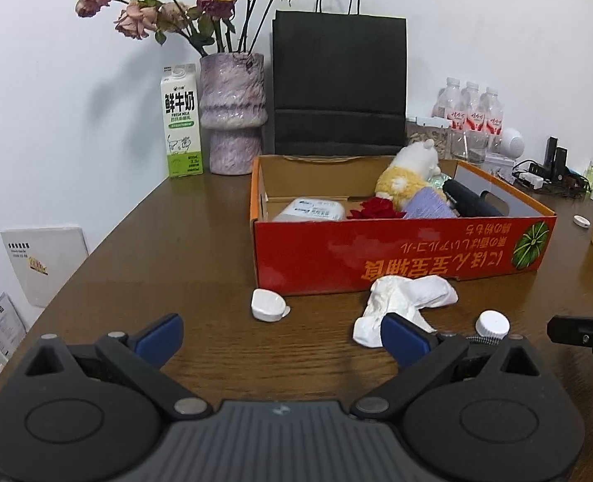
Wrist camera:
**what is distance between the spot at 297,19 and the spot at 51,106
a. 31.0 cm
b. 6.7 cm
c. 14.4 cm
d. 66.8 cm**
d

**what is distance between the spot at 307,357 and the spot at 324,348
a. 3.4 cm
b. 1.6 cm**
b

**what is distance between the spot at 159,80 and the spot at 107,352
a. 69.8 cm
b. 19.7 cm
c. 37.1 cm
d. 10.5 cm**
a

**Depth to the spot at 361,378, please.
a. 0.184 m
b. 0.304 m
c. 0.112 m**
a

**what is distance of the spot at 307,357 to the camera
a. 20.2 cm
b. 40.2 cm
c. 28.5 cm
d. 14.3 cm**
a

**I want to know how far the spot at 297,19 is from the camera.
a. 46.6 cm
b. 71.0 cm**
a

